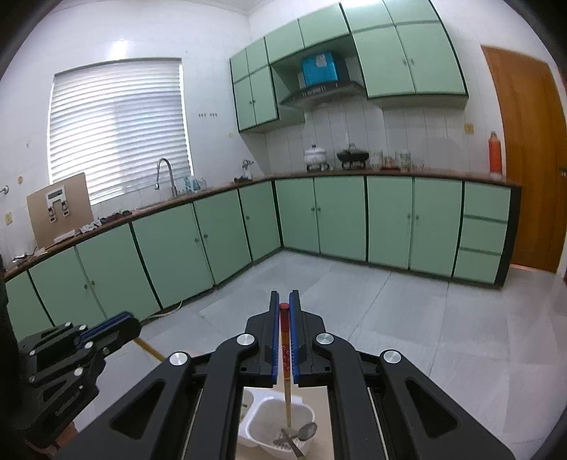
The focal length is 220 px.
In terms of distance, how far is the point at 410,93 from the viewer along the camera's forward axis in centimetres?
105.3

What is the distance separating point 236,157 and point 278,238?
3.434 ft

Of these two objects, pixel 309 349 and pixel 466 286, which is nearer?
pixel 309 349

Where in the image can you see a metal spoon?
(307, 430)

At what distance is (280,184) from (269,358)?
6.729 feet

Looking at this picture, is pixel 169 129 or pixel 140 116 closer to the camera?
pixel 140 116

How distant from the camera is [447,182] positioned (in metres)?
1.067

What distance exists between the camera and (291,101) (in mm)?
1692

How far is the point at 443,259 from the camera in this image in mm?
1246

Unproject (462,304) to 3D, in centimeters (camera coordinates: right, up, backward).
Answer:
(117.0, -41.2, -101.5)

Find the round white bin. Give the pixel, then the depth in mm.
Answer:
[279,421], 215 mm

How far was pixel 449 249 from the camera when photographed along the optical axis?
1190 millimetres

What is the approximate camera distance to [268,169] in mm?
2711

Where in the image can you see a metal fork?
(288, 437)

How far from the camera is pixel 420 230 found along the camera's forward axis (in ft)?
4.299

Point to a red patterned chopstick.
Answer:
(285,354)

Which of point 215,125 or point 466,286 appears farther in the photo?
point 215,125

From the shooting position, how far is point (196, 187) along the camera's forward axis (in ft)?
6.445

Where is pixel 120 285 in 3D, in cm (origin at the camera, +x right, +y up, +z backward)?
(-109.2, -29.9, -113.3)

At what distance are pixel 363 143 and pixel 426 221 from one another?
3.355 ft

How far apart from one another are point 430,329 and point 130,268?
1881 millimetres

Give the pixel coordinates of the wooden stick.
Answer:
(147, 348)
